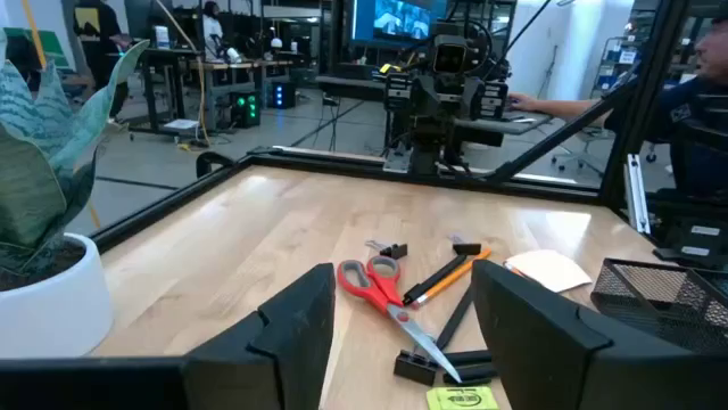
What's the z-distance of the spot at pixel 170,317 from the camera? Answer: 329 millimetres
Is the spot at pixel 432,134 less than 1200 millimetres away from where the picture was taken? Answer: yes
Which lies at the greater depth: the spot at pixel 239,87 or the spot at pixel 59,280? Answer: the spot at pixel 239,87
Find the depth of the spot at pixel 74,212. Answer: 263 millimetres
